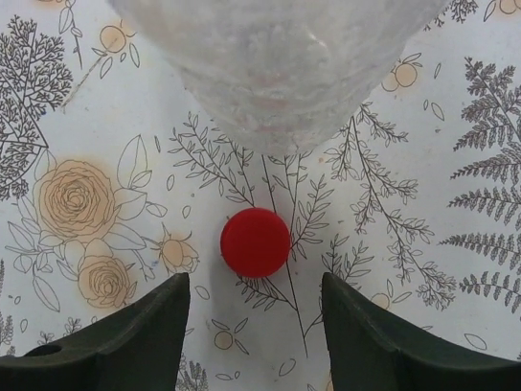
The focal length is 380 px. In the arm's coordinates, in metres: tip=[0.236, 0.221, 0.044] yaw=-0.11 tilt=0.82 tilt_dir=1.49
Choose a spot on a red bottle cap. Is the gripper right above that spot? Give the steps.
Red bottle cap: at (254, 243)
Going straight down, the gripper lands at: (256, 274)
Error right in the picture ≈ -0.002 m
Error up in the picture ≈ 0.014 m
Picture right, in the arm's axes = (cos(yaw), sin(yaw)) = (cos(-0.11), sin(-0.11)) = (0.994, -0.110)
Picture up, in the arm's axes = (-sin(yaw), cos(yaw)) = (0.110, 0.994)
Move = error right × picture right + error up × picture up = -0.002 × (0.994, -0.110) + 0.014 × (0.110, 0.994) = (0.000, 0.014) m
Target = tip + move = (0.236, 0.221) + (0.000, 0.014) = (0.236, 0.235) m
Length of the move = √(0.000² + 0.014²) = 0.014 m
Lined up (within 0.02 m)? 0.014 < 0.02, so yes
